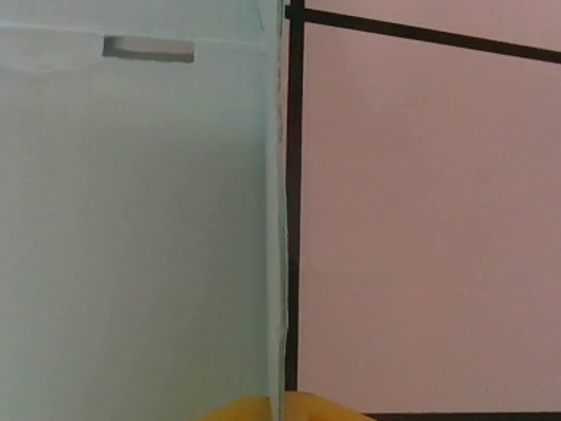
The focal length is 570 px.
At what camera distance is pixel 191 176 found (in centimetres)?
13.0

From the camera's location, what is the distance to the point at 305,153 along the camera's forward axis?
14.0cm

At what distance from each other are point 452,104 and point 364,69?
1.03 inches

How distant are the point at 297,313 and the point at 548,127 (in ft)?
0.297

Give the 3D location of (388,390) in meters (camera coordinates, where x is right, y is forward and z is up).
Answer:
(0.025, 0.134, -0.042)

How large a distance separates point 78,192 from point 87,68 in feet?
0.094

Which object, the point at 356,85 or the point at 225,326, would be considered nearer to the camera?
the point at 225,326

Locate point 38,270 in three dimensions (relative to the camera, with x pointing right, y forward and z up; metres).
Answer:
(-0.051, 0.117, -0.013)

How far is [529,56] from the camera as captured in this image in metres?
0.165

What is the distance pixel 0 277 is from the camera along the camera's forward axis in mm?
115

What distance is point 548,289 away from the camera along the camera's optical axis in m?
0.151

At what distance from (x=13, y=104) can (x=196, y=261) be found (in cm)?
5.3

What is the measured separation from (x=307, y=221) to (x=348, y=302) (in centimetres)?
2.1

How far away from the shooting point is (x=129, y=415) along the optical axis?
11.7 cm

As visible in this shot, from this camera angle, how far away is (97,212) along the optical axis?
123 millimetres

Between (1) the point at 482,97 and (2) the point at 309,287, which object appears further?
(1) the point at 482,97

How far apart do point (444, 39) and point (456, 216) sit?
50mm

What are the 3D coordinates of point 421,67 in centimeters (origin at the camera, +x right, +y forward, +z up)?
(3.8, 15.4, 3.8)

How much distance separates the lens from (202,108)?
13.4cm

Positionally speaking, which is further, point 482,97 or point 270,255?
point 482,97

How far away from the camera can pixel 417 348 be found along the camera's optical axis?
0.453 feet
